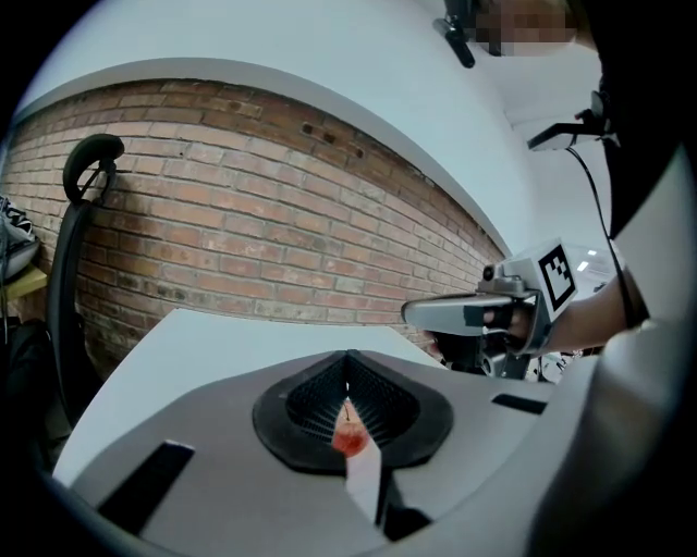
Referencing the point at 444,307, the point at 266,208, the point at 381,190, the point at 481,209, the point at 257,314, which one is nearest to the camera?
the point at 444,307

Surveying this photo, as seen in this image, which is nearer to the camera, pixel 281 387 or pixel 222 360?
pixel 281 387

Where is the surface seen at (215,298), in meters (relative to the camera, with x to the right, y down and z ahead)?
(-0.388, 0.067, 0.399)

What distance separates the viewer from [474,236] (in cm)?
93.3

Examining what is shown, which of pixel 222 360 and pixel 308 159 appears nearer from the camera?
pixel 222 360

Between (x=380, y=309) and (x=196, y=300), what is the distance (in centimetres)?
65.4

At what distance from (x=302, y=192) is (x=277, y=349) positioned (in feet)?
1.457

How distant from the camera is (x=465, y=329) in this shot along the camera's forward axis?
0.416ft

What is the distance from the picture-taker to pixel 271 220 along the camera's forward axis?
0.430 metres

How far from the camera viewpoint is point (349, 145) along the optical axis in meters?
0.469

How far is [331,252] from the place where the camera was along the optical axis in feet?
1.743

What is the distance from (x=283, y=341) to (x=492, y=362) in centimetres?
44.6

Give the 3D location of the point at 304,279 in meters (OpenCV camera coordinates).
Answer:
(-0.140, 0.010, 0.510)

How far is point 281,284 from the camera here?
48.1cm

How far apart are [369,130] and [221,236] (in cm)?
54.9

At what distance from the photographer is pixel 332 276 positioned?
55.1cm

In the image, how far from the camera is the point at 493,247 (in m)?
1.150
